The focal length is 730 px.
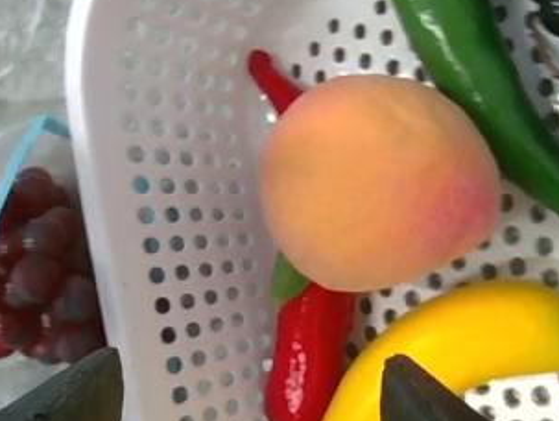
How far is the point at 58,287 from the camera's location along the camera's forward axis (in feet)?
0.962

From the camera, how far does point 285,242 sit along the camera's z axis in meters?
0.238

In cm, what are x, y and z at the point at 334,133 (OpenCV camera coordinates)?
(1.6, -2.2, 22.0)

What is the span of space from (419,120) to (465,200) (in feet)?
0.089

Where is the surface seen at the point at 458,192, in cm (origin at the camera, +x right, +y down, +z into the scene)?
(5.2, -0.5, 21.4)

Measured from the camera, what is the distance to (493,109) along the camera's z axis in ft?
0.780

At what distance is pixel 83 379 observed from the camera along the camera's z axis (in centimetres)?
12.0

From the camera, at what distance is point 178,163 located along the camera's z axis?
29.0 centimetres

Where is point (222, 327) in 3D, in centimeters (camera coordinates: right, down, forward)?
(-2.3, 4.8, 29.1)

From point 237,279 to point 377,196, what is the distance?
0.103m

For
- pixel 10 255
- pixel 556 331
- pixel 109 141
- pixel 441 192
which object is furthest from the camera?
pixel 10 255

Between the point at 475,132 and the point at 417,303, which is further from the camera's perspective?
the point at 417,303

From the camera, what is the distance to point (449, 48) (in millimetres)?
243

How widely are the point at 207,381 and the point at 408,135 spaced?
0.130m

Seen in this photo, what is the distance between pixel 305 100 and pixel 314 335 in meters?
0.094

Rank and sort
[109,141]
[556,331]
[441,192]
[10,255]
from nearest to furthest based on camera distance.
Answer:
[441,192]
[556,331]
[109,141]
[10,255]

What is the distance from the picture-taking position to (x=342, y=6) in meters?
0.296

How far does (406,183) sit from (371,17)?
103mm

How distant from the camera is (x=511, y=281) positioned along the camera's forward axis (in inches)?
9.72

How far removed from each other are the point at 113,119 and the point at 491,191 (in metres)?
0.138

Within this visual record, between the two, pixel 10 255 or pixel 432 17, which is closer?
pixel 432 17

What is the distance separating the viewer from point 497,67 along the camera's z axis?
0.240 meters

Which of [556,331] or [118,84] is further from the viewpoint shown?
[118,84]
